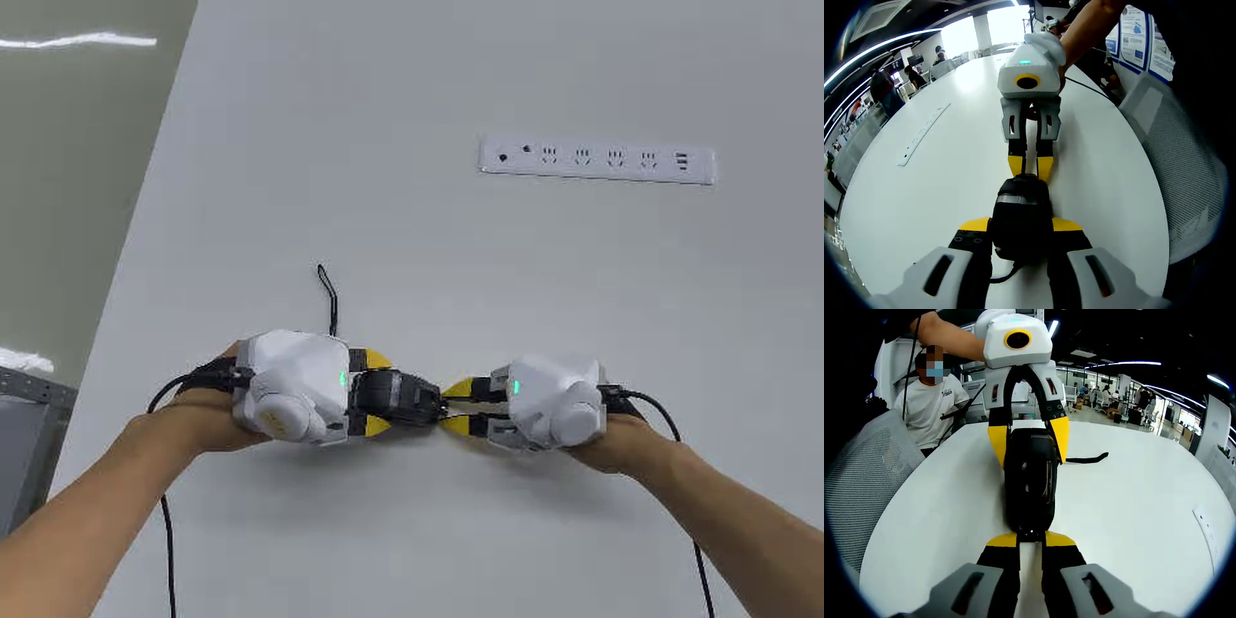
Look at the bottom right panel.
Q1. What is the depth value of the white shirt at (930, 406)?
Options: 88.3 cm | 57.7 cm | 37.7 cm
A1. 57.7 cm

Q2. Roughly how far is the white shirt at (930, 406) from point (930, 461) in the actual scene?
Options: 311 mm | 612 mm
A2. 612 mm

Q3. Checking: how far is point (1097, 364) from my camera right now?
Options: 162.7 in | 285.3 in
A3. 162.7 in

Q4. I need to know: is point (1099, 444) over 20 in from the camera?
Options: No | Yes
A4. No

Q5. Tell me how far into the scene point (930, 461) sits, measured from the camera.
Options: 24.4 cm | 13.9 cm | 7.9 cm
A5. 24.4 cm

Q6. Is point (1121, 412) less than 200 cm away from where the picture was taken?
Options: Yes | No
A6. No

